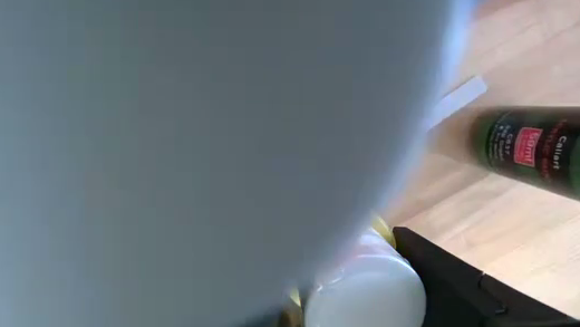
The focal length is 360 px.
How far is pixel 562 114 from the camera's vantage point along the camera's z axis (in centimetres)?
13.0

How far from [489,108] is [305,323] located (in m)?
0.155

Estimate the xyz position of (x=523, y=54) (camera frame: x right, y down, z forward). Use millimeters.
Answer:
(115, -54, 174)

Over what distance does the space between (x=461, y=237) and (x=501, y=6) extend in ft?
0.381

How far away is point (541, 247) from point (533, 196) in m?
0.030

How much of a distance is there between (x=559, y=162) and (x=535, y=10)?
9.3 centimetres

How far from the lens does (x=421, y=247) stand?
88 millimetres

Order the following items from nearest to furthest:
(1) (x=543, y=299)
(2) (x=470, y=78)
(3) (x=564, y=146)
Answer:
1. (3) (x=564, y=146)
2. (2) (x=470, y=78)
3. (1) (x=543, y=299)

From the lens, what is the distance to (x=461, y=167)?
0.599 ft

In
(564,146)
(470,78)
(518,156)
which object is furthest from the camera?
(470,78)

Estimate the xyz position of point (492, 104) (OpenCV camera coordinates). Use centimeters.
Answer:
(10.1, -3.0, 17.8)

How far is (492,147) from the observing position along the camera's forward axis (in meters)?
0.160

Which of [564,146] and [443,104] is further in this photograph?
[443,104]

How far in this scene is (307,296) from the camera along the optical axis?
0.237ft

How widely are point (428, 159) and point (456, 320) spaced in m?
0.127

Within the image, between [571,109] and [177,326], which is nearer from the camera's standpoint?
[177,326]

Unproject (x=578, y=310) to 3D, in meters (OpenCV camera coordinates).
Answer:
(0.168, 0.085, 0.198)

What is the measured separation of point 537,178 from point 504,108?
5.1 centimetres

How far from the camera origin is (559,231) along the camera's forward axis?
0.190 metres

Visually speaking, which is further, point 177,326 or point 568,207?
point 568,207

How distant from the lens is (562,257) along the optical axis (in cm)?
19.3

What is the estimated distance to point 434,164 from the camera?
18.2 cm

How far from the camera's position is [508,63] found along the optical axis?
0.175m
